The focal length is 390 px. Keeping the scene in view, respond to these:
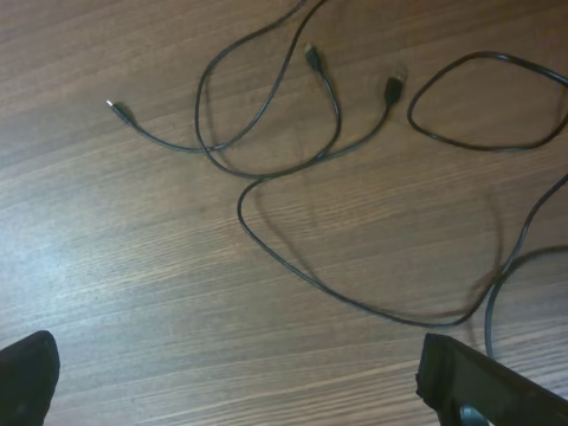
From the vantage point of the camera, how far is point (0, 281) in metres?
0.355

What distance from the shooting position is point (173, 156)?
35.9 centimetres

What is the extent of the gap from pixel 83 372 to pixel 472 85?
439mm

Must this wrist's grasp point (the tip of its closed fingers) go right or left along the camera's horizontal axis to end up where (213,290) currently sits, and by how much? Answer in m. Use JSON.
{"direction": "left", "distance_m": 0.054}

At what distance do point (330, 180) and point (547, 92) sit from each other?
19.6 cm

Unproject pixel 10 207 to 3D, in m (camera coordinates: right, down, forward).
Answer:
(-0.279, -0.005, 0.362)

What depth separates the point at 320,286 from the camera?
1.116ft

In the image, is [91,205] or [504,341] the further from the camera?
[91,205]

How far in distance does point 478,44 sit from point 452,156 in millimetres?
104

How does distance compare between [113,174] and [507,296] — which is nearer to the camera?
[507,296]

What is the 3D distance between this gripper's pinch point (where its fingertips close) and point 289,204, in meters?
0.259

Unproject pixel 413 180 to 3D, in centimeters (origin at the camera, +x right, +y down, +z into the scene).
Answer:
(11.1, -2.8, 34.6)

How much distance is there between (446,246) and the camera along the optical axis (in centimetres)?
33.9

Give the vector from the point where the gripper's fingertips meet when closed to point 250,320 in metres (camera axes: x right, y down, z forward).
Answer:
(-0.021, 0.061, 0.246)

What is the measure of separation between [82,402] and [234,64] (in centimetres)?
35.2

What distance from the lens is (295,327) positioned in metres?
0.338

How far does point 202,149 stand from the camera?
0.356m

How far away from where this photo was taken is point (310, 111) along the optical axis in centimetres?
35.6

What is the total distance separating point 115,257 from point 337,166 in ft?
0.737

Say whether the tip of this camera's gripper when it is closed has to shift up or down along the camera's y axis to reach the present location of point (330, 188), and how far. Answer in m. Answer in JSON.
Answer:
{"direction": "up", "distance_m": 0.056}

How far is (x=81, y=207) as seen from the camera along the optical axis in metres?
0.358

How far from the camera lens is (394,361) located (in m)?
0.332

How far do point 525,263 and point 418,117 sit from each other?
15.0 centimetres

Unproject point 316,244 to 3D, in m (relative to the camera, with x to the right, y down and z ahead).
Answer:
(0.028, 0.028, 0.344)
